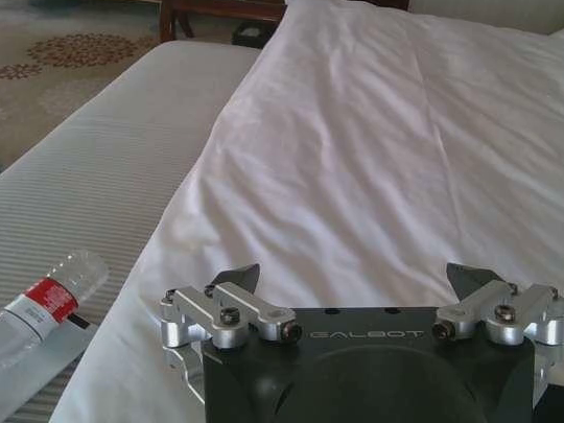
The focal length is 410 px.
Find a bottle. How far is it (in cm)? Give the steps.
Pixel: (27, 321)
Edges: (27, 290), (57, 325)
Size in pixels = sqrt((57 - 27)^2 + (325 - 290)^2) = 46 px
Physical size ≈ 5.9 cm
Distance = focal length * physical size / size in pixels = 410 * 5.9 / 46 = 52.6 cm
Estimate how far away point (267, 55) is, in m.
1.067
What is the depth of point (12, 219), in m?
0.709
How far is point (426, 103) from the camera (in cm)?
84.3
